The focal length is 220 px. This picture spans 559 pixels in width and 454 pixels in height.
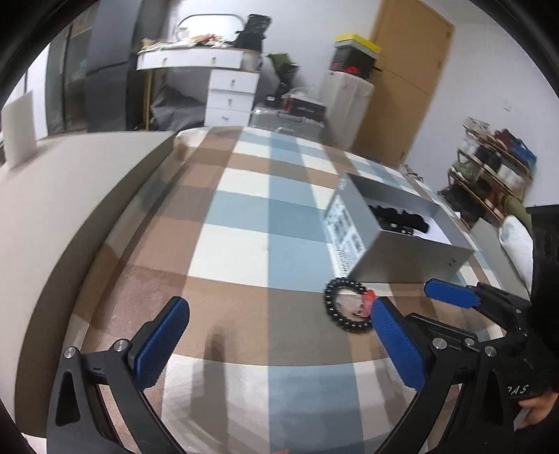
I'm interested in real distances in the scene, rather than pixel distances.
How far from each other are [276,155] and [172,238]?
0.861 feet

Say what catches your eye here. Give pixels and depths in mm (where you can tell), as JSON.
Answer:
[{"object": "red tag", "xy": [367, 302]}, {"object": "beige padded ledge", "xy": [70, 195]}, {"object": "brown door", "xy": [405, 76], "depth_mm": 1418}, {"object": "shoe rack", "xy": [496, 164]}]

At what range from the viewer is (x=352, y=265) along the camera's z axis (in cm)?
18.1

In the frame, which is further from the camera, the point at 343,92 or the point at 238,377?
the point at 343,92

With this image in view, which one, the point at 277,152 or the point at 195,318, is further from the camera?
the point at 277,152

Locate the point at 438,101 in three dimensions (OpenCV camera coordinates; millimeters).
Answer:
(1683, -1464, 1454)

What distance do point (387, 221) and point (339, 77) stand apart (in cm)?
154.8

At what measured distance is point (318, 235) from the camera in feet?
0.759

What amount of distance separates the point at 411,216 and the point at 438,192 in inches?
69.37

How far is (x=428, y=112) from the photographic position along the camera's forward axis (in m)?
1.628

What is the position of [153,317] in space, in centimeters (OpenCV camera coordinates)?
(-8.7, 5.5, 12.3)

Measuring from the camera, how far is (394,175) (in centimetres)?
50.3

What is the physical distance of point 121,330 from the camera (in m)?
0.107

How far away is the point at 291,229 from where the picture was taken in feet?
0.743

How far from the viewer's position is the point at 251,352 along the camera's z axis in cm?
12.6

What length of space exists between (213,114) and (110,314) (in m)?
1.634

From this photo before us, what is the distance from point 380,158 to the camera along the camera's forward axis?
2.100 metres

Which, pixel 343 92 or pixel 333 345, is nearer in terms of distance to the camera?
pixel 333 345
